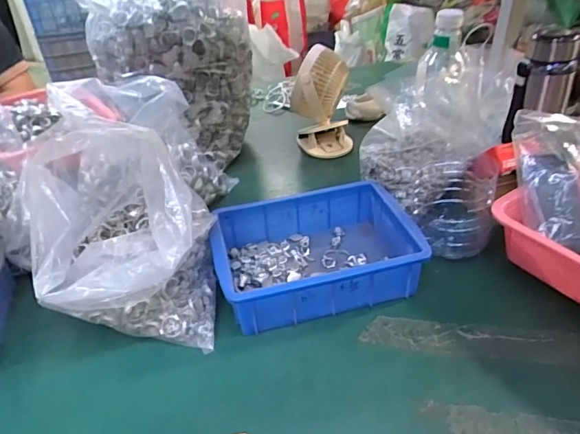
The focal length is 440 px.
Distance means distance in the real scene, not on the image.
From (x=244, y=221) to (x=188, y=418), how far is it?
0.265m

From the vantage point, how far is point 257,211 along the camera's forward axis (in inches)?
24.03

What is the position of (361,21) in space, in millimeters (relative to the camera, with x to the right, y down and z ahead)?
(349, -950, 2155)

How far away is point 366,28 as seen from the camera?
2140 mm

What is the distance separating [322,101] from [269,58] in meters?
1.685

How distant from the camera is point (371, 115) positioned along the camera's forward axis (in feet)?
2.989

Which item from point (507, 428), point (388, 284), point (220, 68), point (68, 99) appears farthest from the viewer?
point (220, 68)

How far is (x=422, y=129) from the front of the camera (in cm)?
71.3

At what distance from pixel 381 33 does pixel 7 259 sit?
6.600 ft

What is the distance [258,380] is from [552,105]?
54.2cm

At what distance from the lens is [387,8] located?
2.106m

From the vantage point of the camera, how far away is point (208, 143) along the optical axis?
80.8 centimetres

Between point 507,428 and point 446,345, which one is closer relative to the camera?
point 507,428

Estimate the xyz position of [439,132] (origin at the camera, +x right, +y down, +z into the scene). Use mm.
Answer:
(230, -131, 682)

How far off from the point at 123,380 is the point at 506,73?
2.185 ft

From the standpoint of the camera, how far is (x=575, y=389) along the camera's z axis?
1.397 feet

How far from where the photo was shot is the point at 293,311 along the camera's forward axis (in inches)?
19.98

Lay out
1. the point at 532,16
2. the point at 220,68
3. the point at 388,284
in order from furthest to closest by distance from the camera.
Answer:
the point at 532,16 > the point at 220,68 > the point at 388,284

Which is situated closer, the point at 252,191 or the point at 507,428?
the point at 507,428

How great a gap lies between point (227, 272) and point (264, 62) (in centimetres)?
207.9

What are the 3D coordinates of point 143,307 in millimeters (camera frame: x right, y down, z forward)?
(-167, 103, 504)

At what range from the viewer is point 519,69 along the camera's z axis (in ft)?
2.018

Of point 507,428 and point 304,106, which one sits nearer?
point 507,428
